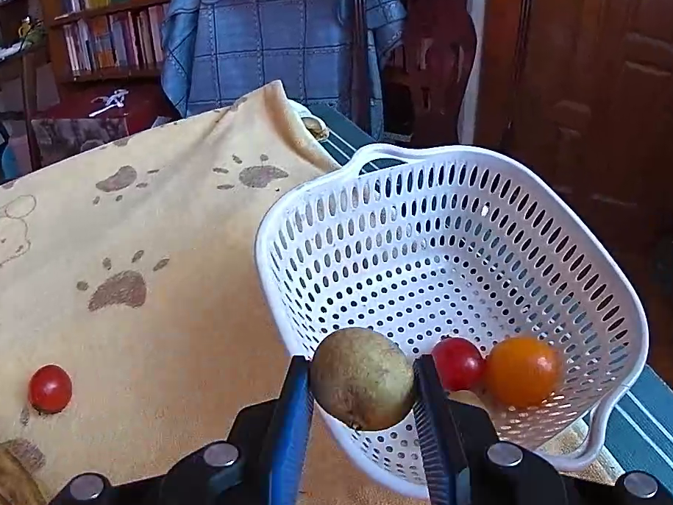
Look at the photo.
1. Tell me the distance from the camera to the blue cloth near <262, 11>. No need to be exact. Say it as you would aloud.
thirty-eight inches
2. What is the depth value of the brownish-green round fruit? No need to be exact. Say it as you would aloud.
four inches
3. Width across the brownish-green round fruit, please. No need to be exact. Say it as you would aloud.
one inch
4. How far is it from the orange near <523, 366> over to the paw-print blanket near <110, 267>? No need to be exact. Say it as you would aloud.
eleven inches
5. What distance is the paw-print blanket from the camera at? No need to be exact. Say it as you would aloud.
twelve inches
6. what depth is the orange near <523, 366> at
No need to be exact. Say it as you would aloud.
eight inches
